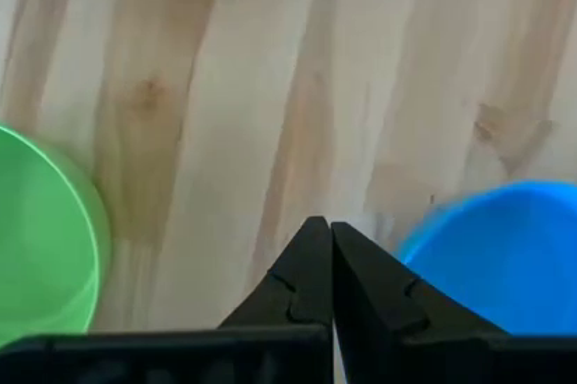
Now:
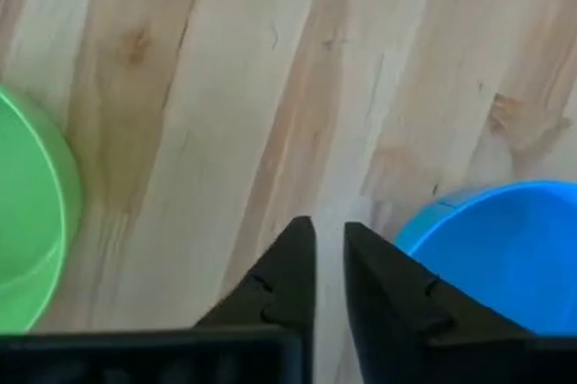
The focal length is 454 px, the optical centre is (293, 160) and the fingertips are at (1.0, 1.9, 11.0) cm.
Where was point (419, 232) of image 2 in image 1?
[416, 239]
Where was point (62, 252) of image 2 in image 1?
[97, 283]
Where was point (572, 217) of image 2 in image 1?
[562, 215]
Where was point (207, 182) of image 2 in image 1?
[221, 210]
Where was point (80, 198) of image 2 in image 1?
[109, 236]
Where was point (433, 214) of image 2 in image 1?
[430, 221]
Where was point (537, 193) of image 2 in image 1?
[527, 193]
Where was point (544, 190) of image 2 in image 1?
[533, 190]
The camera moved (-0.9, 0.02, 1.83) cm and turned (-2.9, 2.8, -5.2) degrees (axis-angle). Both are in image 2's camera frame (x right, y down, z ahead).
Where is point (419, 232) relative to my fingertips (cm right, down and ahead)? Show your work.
In image 1: (416, 239)
Lens distortion: small
Corrected for the turn = (416, 239) rotated by (2.9, -2.8, 5.2) degrees = (385, 224)
Shift in x = 385 - 419 = -34 px
Pixels from centre = 385 - 293 = 92 px
Depth = (focal length · move right - pixels from centre · move ahead) / shift = (454 · (-0.9) - 92 · 1.83) / (-34) = (-408.6 - 168.36) / (-34) = -576.96 / (-34) = 17.0 cm
Right of the camera = (x - centre x) · depth / focal length = (419 - 293) · 17.0 / 454 = 4.7 cm
Down from the camera = (y - centre y) · depth / focal length = (232 - 160) · 17.0 / 454 = 2.7 cm
Offset = (right, down, depth) - fingertips = (4.7, 2.7, 17.0) - (1.0, 1.9, 11.0) = (3.7, 0.8, 6.0) cm
Between the fingers? no
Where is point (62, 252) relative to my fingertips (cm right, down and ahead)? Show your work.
In image 1: (97, 283)
Lens distortion: small
Corrected for the turn = (97, 283) rotated by (2.9, -2.8, 5.2) degrees = (63, 242)
Shift in y = 242 - 252 = -10 px
Pixels from centre = 242 - 160 = 82 px
Depth = (focal length · move down - pixels from centre · move ahead) / shift = (454 · 0.02 - 82 · 1.83) / (-10) = (9.08 - 150.06) / (-10) = -140.98 / (-10) = 14.1 cm
Right of the camera = (x - centre x) · depth / focal length = (62 - 293) · 14.1 / 454 = -7.2 cm
Down from the camera = (y - centre y) · depth / focal length = (252 - 160) · 14.1 / 454 = 2.9 cm
Offset = (right, down, depth) - fingertips = (-7.2, 2.9, 14.1) - (1.0, 1.9, 11.0) = (-8.2, 1.0, 3.1) cm
Between the fingers? no
